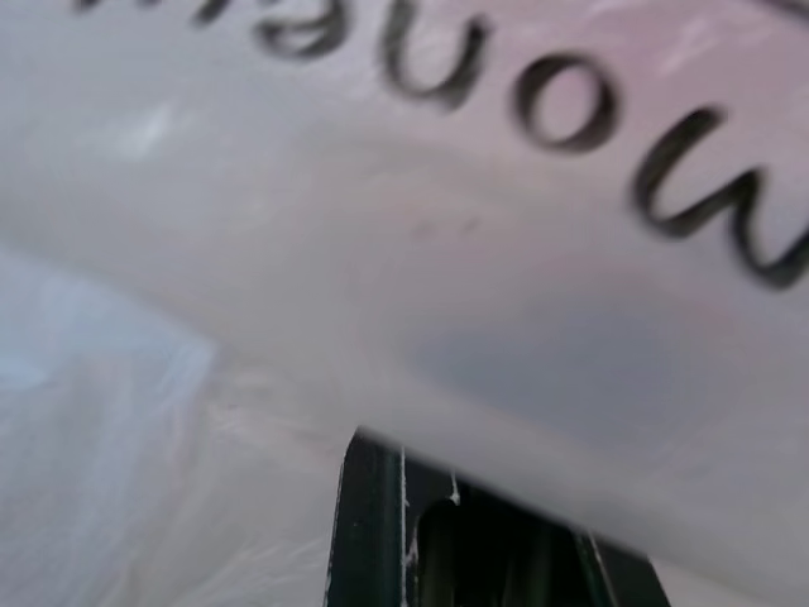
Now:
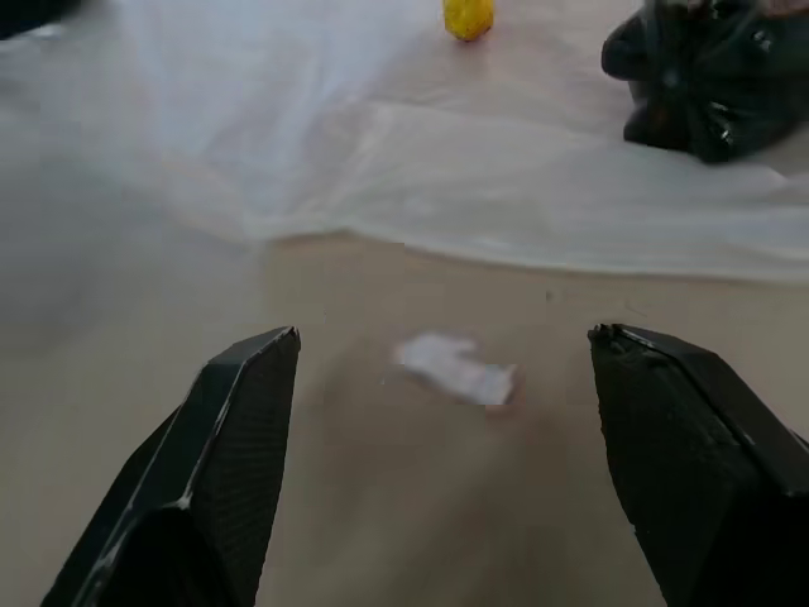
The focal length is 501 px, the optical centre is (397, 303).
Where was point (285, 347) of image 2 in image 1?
on the gripper
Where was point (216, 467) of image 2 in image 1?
on the gripper
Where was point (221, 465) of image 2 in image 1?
on the gripper
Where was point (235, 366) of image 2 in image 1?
on the gripper
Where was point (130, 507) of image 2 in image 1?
on the gripper
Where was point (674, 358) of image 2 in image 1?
on the gripper
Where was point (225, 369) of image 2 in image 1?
on the gripper
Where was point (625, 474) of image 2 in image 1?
on the gripper
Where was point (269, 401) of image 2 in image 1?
on the gripper
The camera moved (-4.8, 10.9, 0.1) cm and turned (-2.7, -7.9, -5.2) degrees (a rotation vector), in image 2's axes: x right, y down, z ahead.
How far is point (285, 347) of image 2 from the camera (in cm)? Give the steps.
Same point in image 1: it moves with the camera, so can't triangulate
Estimated depth ~ 9.0 cm
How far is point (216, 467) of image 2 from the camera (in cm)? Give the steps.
Same point in image 1: it moves with the camera, so can't triangulate
Estimated depth ~ 6.0 cm
